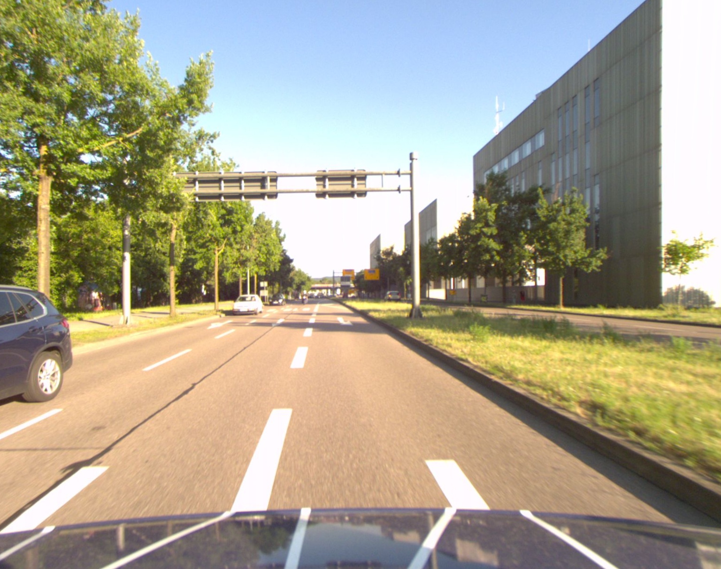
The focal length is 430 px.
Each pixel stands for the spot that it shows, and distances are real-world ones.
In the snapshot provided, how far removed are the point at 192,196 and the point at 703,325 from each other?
2260cm

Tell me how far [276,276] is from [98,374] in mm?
63453

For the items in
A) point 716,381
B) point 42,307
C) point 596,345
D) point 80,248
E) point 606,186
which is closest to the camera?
point 42,307

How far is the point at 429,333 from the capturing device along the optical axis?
45.3 ft

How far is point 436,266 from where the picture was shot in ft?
213

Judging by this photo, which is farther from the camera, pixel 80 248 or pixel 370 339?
pixel 80 248

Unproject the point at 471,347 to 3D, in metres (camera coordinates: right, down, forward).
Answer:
(2.44, 1.48, 10.27)

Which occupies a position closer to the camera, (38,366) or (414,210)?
(38,366)

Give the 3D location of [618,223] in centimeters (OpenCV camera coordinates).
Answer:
(2092, -499, 3900)

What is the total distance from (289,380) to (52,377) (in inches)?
151

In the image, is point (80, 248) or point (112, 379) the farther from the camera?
point (80, 248)

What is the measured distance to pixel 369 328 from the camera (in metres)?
18.4

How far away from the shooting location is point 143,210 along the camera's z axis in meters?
15.2

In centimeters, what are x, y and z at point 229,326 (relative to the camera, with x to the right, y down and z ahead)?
(-644, 203, 1967)

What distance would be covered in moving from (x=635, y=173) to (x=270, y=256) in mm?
35865

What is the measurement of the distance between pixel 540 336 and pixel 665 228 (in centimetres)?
2743

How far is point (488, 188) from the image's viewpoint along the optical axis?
1679 inches

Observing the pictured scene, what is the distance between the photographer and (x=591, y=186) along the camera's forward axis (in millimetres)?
42518

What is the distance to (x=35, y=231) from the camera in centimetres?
1313

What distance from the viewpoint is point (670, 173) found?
34438mm

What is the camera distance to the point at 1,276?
1960 cm

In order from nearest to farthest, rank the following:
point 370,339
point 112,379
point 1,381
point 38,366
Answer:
point 1,381 < point 38,366 < point 112,379 < point 370,339

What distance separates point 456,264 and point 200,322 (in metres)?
38.9
